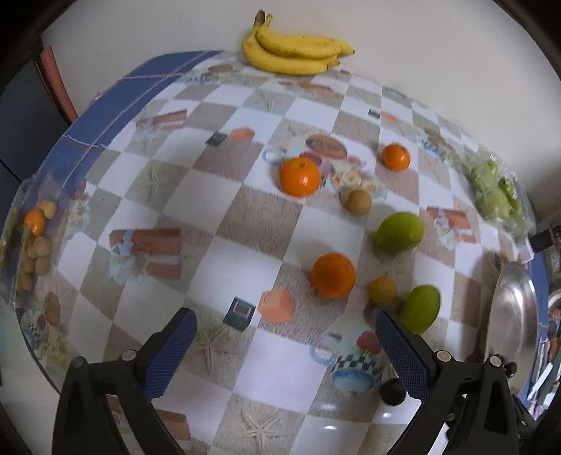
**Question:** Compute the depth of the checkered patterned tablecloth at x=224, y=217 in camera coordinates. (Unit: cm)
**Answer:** 19.6 cm.

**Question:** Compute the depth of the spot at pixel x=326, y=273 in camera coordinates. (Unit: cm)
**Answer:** 15.6 cm.

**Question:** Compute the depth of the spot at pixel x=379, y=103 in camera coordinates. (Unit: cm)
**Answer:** 29.3 cm.

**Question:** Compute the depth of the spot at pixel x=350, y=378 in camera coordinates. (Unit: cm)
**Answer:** 15.4 cm.

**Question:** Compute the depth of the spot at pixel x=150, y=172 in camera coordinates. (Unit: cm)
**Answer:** 20.8 cm.

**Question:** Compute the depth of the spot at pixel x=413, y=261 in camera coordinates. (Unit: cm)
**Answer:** 19.7 cm.

